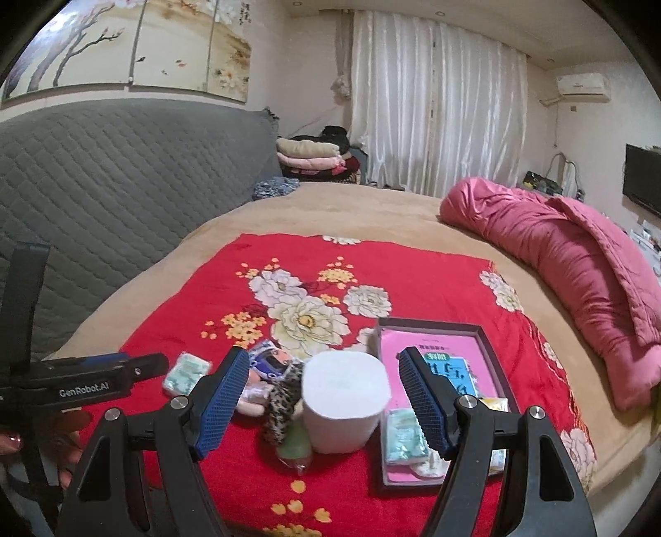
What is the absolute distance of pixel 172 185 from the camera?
783 millimetres

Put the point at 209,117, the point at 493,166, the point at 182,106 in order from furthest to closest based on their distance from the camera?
the point at 493,166 → the point at 209,117 → the point at 182,106

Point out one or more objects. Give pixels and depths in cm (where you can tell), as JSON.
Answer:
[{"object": "dark-rimmed tray", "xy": [469, 352], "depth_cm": 42.2}, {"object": "grey quilted headboard", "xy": [103, 174]}, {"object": "rolled pink quilt", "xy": [570, 264]}, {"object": "paper roll", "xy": [345, 405], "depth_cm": 22.3}]

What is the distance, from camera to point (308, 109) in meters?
2.415

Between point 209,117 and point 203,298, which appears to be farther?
point 209,117

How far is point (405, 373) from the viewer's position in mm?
108

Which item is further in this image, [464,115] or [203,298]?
[464,115]

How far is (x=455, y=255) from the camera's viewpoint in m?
0.774

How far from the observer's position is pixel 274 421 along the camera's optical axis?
0.826ft

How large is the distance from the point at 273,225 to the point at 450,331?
2.478ft

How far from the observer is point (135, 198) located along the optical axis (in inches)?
24.13

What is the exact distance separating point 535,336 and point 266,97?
2617 millimetres

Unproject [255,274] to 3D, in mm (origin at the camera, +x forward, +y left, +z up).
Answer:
(646, 185, 22)

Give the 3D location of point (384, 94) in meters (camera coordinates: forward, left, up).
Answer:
(2.185, -0.643, 2.066)

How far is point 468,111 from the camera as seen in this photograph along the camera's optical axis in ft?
6.896

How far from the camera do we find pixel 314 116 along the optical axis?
2.459 metres

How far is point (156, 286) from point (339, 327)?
497 mm

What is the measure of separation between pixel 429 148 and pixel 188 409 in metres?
3.108
